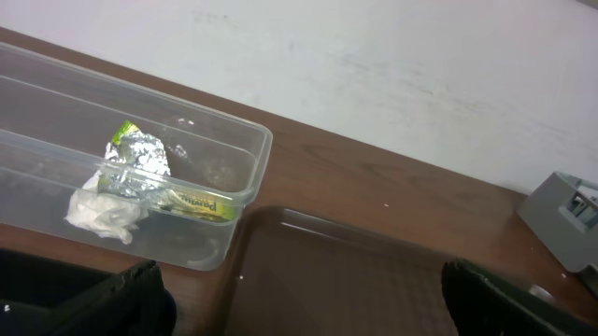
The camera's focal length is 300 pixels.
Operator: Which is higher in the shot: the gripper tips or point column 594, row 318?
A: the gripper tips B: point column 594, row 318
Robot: A
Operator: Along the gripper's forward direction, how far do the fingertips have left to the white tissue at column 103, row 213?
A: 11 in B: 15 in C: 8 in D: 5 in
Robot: D
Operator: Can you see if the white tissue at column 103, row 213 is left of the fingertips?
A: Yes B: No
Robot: A
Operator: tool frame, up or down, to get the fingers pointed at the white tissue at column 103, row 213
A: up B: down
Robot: B
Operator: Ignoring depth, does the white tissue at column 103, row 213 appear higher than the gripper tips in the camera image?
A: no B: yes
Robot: B
